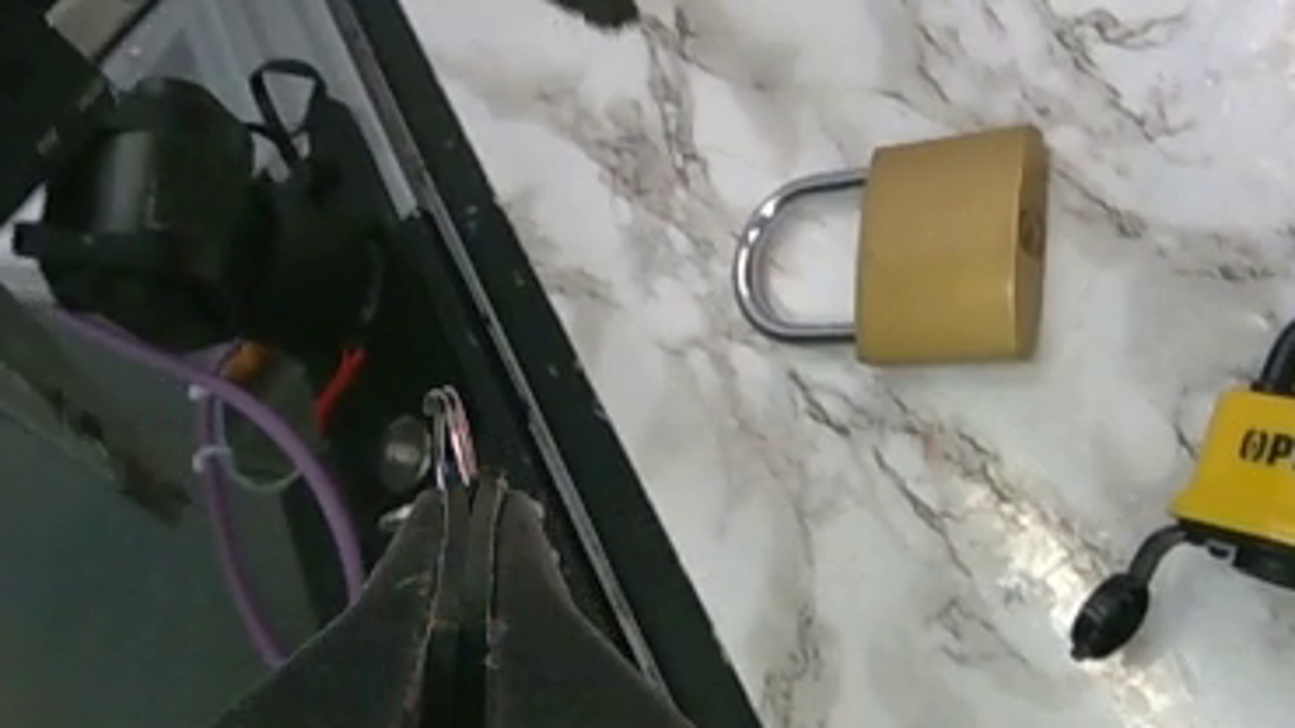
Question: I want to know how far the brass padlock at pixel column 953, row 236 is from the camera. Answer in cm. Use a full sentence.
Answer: From where the picture was taken, the brass padlock at pixel column 953, row 236 is about 38.2 cm away.

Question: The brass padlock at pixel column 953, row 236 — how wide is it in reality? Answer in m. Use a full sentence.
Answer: The brass padlock at pixel column 953, row 236 is approximately 0.063 m in width.

